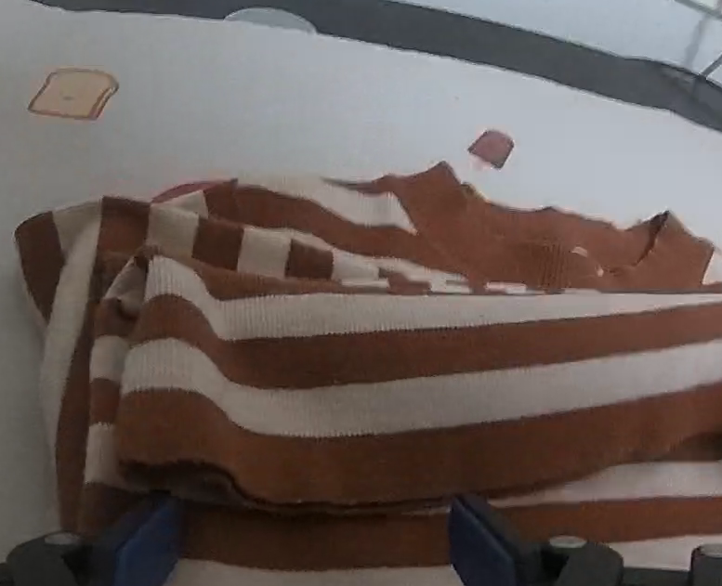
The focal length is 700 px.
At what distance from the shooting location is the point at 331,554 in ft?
0.538

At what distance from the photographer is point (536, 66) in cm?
46.3

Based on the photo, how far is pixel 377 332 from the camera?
18.1cm

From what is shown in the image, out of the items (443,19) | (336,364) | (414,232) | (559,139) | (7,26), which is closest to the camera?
(336,364)

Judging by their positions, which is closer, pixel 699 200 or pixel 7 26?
pixel 7 26

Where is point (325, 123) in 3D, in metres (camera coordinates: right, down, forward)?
(-0.017, -0.086, 0.344)

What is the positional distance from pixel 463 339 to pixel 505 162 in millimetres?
201

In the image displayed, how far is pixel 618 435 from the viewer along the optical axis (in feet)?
0.631

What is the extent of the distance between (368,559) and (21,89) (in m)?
0.280

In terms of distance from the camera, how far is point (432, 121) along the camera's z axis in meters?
0.371

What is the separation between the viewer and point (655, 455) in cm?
20.7

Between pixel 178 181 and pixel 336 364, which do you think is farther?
pixel 178 181

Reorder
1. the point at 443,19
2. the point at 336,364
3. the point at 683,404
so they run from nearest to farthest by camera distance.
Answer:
the point at 336,364, the point at 683,404, the point at 443,19

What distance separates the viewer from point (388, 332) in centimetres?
18.2

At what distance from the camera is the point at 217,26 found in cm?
38.6

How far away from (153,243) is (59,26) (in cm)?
21.3

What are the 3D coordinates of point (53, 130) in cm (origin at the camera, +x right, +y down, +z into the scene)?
(-14.1, -7.7, 29.4)

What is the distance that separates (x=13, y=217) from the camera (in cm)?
25.3

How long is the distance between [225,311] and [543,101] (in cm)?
31.3

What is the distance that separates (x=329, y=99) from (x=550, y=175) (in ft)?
0.410

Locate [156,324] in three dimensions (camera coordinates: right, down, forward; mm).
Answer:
(-51, 8, 168)

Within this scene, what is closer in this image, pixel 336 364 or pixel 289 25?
pixel 336 364

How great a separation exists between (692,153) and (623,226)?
0.138 m
